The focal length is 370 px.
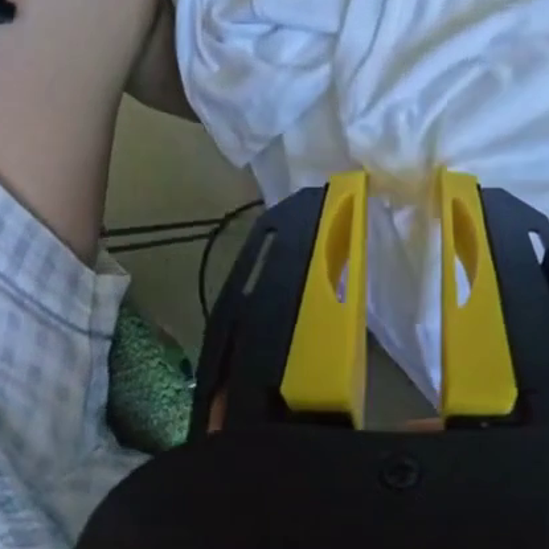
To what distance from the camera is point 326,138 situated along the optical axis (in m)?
0.145

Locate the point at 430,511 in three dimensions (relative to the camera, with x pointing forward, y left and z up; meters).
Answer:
(0.045, -0.018, -0.034)

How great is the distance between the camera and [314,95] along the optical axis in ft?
0.476

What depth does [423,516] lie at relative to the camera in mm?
45

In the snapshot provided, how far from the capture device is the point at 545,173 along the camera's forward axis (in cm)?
10.4

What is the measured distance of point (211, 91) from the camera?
0.549ft

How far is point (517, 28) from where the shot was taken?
0.099 meters

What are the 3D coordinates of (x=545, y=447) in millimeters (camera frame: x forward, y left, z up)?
(44, -37, -29)

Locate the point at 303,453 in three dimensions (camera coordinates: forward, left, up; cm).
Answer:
(5.6, -0.3, -2.7)

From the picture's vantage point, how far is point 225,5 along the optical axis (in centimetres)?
16.0

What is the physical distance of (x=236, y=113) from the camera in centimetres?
16.2

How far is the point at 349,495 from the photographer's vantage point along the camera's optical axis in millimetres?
50
